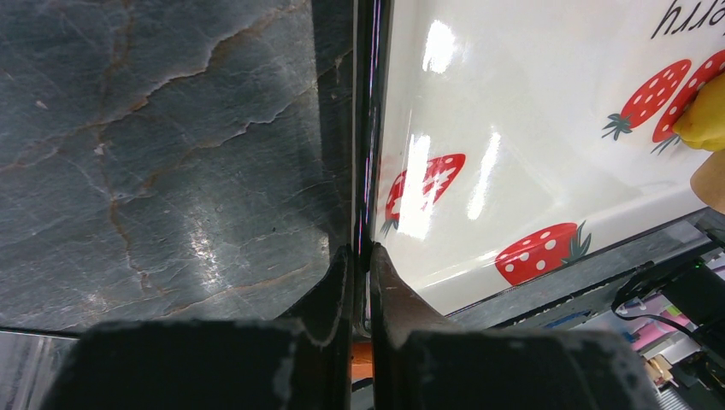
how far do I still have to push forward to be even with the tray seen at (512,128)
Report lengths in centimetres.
That'd be 3.5 centimetres.

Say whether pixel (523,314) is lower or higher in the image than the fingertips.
Pixel (523,314) is lower in the image.

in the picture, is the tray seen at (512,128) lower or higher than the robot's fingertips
In the picture, the tray seen at (512,128) appears higher than the robot's fingertips.

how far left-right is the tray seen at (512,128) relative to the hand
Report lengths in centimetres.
Roughly 5.9 centimetres to the right.

